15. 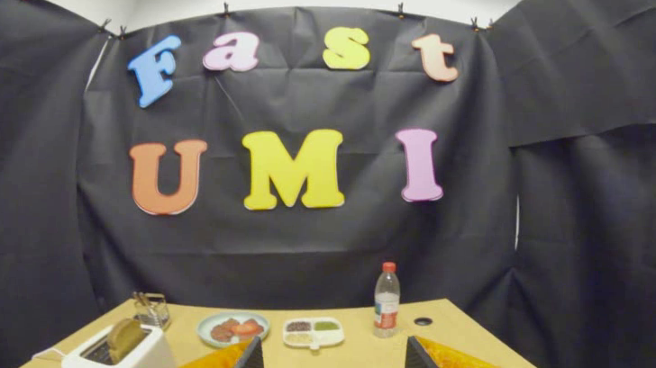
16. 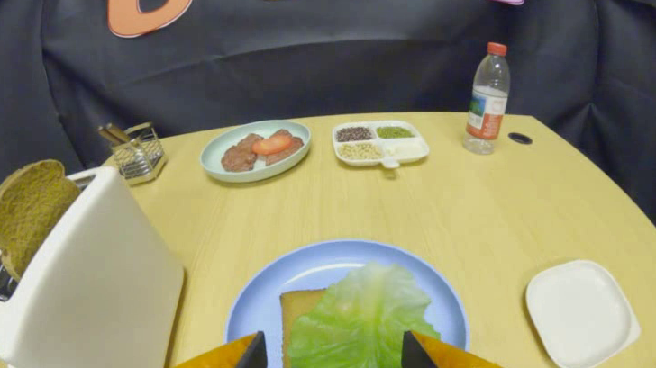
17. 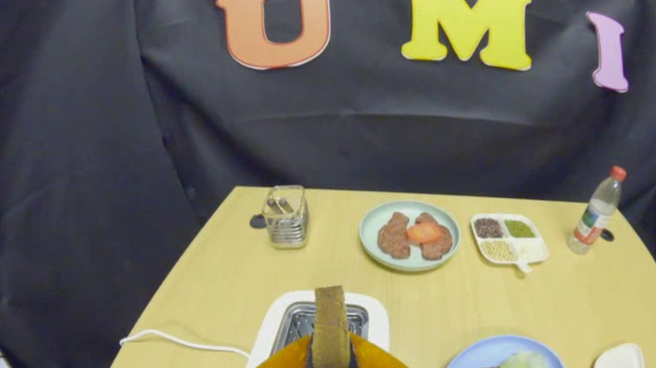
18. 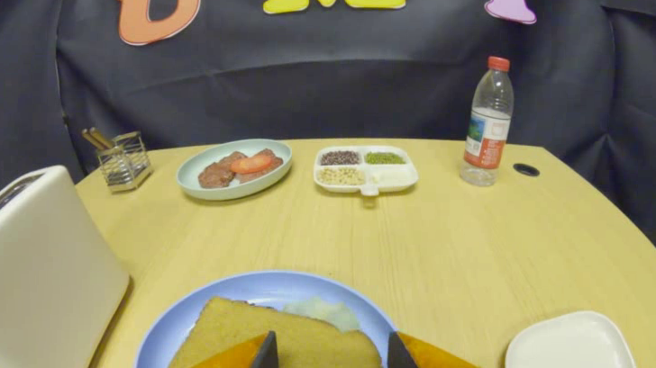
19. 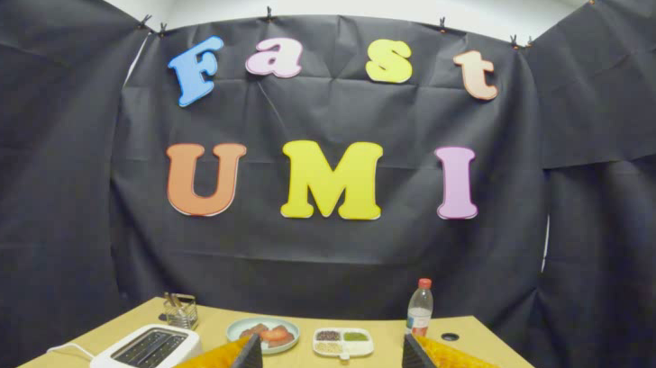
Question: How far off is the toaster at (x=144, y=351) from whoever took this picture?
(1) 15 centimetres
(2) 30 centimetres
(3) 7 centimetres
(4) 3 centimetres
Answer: 2

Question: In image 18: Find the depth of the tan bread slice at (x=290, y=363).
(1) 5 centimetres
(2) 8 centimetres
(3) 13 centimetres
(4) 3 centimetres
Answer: 3

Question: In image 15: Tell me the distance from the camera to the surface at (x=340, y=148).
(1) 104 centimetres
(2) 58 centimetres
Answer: 1

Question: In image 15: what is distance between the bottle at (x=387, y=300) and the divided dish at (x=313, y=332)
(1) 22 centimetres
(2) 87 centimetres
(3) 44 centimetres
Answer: 1

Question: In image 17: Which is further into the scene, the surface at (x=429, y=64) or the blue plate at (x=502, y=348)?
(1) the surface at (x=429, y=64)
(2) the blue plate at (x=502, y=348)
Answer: 1

